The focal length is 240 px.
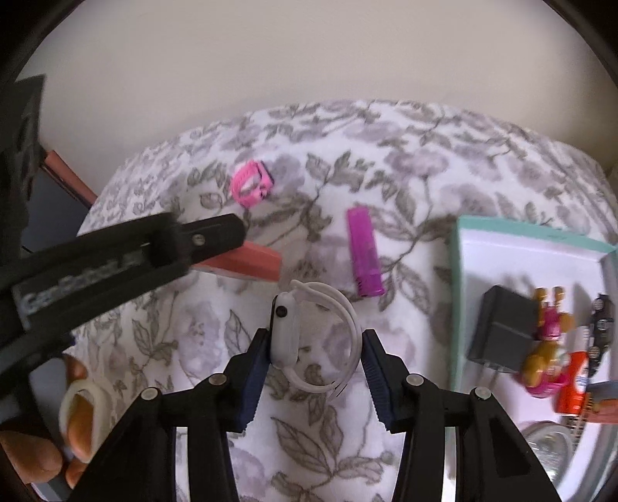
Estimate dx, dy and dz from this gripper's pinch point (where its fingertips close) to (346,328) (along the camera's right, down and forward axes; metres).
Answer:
(0.024, 0.005, 0.044)

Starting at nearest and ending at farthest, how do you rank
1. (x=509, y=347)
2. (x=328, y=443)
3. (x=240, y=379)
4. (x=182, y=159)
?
(x=240, y=379), (x=509, y=347), (x=328, y=443), (x=182, y=159)

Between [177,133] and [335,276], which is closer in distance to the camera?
[335,276]

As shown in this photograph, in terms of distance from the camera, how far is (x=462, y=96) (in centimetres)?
23.6

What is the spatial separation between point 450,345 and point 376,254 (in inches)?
3.58

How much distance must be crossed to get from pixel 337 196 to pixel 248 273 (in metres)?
0.131

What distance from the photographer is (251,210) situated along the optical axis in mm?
249

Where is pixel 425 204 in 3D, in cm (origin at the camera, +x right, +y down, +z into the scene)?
(10.4, -6.3, 19.6)

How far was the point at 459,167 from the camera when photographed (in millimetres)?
204

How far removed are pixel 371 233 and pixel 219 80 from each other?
1.406 ft

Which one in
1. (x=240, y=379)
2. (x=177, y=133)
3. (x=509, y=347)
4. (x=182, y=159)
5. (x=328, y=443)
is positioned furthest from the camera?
(x=177, y=133)

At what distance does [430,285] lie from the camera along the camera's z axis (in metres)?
0.169

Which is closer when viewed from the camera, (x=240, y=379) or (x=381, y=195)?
(x=240, y=379)

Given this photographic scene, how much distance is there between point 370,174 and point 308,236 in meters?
0.094

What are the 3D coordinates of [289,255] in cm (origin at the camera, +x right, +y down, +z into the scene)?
(-2.1, -1.5, 21.2)

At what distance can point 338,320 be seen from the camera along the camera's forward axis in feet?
0.581

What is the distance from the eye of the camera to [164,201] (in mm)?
319

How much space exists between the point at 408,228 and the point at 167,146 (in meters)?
0.558

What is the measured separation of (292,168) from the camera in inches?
10.23

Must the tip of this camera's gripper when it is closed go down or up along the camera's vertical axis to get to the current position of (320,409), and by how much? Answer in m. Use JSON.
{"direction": "down", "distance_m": 0.063}

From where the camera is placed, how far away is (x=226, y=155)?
31.9 cm

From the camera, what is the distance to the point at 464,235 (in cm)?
16.6

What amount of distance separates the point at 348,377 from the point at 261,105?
46.2 centimetres

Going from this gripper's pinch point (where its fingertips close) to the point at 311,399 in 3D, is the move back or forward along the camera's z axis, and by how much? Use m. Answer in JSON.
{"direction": "forward", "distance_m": 0.028}

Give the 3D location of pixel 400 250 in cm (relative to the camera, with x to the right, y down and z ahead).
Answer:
(7.2, -1.8, 18.7)

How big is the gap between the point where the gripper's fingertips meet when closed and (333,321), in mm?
51

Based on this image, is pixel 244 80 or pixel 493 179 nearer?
pixel 493 179
